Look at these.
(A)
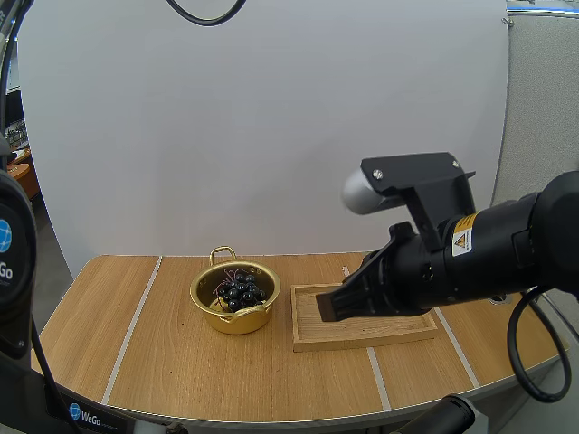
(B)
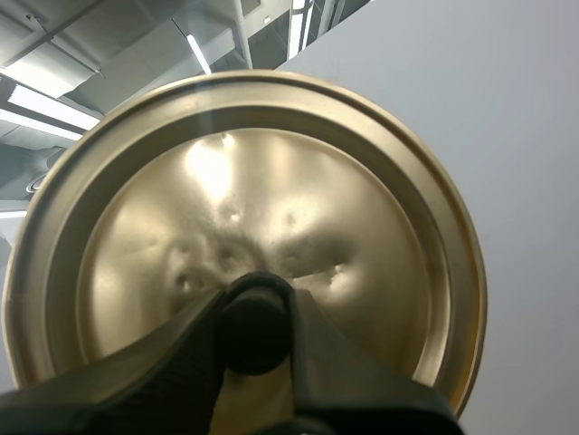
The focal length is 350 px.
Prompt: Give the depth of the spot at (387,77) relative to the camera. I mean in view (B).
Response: 1.3 ft

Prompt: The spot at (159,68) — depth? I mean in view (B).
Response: 7.6 ft

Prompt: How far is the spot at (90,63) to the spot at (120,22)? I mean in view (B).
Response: 1.3 ft

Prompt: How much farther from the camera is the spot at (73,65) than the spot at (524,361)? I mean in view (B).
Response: 5.8 ft

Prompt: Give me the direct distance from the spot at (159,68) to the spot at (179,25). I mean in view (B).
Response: 1.0 ft

